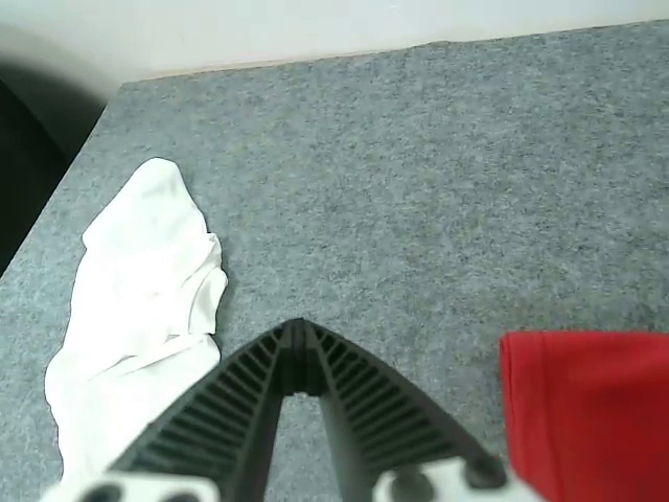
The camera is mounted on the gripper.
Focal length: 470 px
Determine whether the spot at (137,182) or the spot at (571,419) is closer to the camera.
spot at (571,419)
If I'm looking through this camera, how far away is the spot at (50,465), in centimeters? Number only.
32.1
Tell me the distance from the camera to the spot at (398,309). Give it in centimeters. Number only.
31.1
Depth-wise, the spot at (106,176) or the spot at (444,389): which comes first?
spot at (444,389)
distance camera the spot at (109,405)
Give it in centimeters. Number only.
31.7
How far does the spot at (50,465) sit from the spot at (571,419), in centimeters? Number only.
33.0
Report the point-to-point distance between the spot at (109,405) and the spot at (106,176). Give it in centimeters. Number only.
25.6
